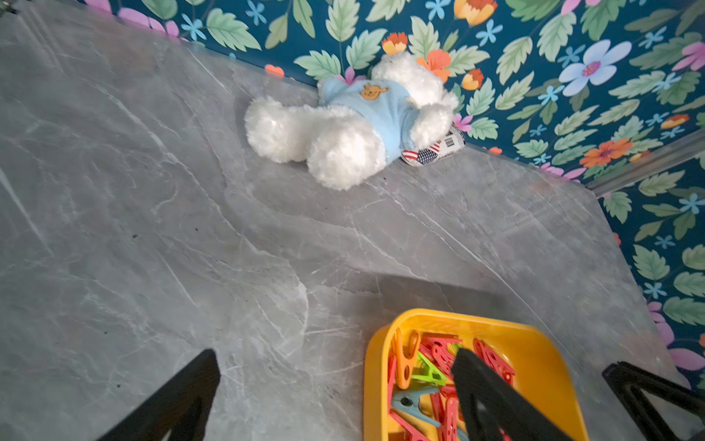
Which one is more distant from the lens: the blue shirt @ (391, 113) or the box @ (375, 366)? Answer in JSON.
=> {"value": "blue shirt"}
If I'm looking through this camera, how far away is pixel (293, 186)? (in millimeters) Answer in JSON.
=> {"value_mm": 336}
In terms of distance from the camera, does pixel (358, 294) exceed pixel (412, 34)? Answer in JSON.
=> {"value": false}
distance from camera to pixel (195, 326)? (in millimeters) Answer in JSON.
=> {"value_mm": 237}
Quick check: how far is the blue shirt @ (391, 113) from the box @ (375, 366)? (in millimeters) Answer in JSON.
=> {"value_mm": 269}
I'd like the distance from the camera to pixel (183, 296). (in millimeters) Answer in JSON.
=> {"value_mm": 243}
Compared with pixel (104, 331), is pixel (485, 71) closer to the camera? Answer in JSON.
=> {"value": false}
